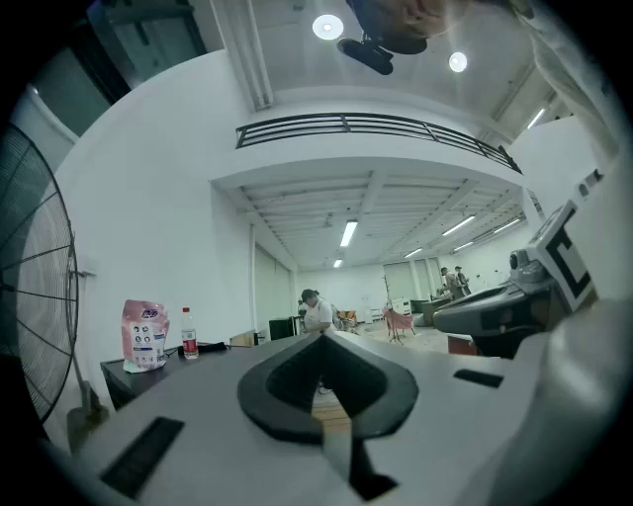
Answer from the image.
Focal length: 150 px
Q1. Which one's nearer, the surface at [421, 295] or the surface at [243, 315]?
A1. The surface at [243, 315].

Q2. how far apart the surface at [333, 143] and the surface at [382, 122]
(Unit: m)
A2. 1.19 m.

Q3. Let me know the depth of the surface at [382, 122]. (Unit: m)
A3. 1.70 m.

